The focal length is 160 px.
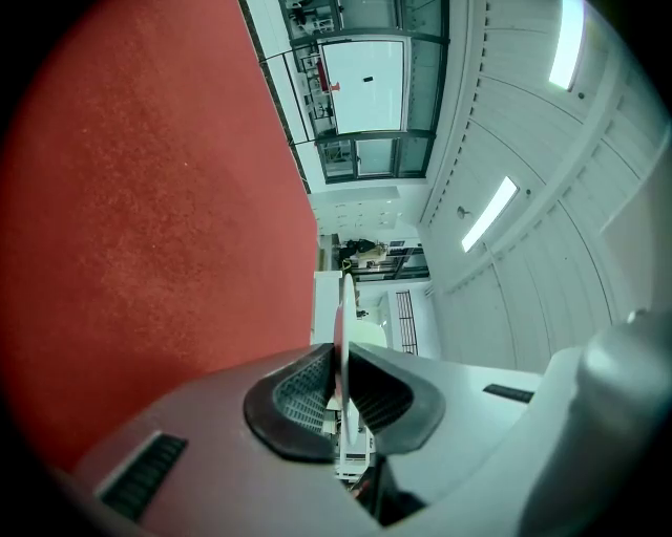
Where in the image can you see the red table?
[156, 210]

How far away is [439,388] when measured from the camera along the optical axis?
0.057 m

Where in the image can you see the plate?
(342, 315)

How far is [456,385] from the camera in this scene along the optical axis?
0.181ft
